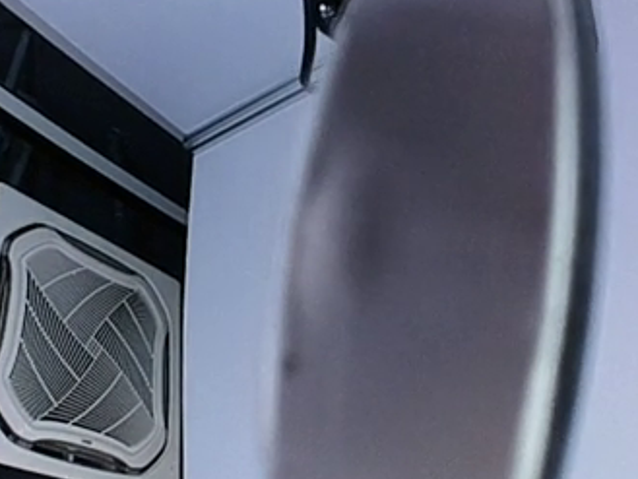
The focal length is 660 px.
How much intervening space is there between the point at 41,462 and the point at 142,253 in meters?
0.871

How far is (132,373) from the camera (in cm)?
200.2

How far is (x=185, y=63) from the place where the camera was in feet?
3.368

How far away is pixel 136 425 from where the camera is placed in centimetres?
193.5

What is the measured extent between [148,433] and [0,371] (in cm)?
50.9

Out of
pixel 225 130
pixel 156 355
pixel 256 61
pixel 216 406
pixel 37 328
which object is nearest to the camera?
pixel 216 406

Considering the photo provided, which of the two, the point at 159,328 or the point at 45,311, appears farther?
the point at 159,328

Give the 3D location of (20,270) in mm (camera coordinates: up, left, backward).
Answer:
(-109, 872, -1811)

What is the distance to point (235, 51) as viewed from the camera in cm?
101.1

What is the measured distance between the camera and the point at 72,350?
6.085 feet

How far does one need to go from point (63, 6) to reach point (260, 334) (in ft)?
1.853

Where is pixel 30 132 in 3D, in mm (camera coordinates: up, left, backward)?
(321, 939, -1989)

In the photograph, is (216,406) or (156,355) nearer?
(216,406)

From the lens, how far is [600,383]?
632mm

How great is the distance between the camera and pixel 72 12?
917 mm

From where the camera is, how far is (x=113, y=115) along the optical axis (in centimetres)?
238.7

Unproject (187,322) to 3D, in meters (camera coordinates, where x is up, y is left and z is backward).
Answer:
(-0.126, 0.197, -0.977)

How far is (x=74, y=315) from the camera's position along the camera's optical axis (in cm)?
191.1

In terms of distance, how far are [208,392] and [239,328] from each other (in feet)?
0.331

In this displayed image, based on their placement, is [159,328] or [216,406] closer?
[216,406]

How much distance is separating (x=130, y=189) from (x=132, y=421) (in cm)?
81.0

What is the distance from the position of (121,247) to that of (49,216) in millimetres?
325

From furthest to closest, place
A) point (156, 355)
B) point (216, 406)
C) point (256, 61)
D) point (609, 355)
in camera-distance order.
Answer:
point (156, 355)
point (256, 61)
point (216, 406)
point (609, 355)
